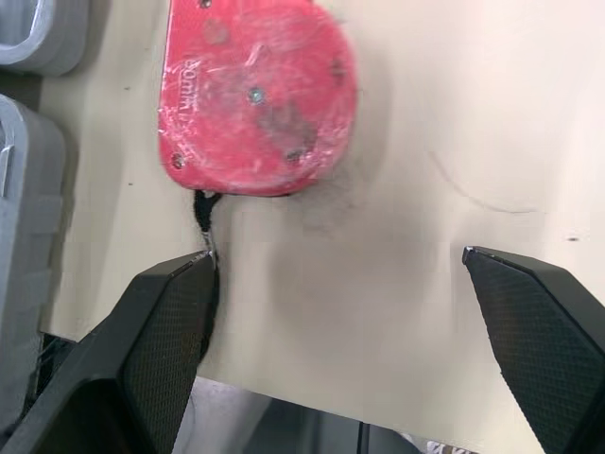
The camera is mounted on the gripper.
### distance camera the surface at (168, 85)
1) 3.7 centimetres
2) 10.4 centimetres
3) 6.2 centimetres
2)

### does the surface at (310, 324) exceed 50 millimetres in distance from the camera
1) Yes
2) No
1)

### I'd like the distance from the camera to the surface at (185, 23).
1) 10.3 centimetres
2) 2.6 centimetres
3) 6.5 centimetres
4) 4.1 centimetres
1)

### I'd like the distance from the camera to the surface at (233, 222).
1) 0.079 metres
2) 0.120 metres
2)

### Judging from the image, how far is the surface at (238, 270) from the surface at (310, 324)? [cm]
2.9 centimetres

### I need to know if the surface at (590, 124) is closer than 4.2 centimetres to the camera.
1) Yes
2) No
2)

